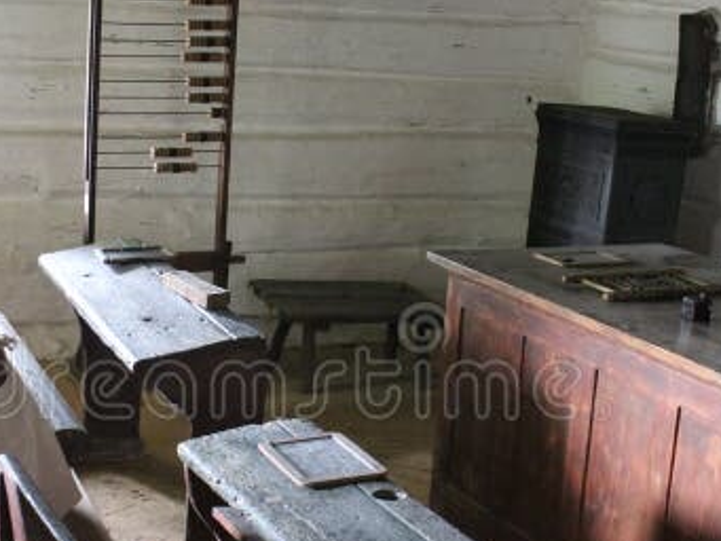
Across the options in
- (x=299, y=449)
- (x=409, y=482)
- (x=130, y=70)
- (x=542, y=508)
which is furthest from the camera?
(x=130, y=70)

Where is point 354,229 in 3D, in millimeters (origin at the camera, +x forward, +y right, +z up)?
(8095, -35, 214)

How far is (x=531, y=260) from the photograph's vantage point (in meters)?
5.54

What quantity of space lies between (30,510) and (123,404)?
9.00 feet

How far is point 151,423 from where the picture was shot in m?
6.65

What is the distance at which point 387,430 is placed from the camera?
22.4ft

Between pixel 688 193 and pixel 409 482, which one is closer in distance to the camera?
pixel 409 482

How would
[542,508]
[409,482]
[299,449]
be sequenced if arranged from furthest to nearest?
[409,482]
[542,508]
[299,449]

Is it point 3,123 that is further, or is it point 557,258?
point 3,123

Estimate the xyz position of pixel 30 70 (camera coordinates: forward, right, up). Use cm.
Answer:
(711, -153, 92)

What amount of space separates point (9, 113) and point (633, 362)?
3.61 m

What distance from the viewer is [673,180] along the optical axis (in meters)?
7.39

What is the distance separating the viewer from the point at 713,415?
4.34m

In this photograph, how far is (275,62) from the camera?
7686mm

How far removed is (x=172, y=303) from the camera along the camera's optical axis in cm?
535

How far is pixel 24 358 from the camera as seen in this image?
5.72 m

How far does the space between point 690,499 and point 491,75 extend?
4168 mm

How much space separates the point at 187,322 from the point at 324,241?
3007 millimetres

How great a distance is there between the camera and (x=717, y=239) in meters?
7.56

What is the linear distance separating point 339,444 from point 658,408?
0.98 m

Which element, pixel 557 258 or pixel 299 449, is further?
pixel 557 258

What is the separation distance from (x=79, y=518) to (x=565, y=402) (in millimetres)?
1588

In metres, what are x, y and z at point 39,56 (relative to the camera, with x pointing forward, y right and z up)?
(7.12, -1.49, 0.99)
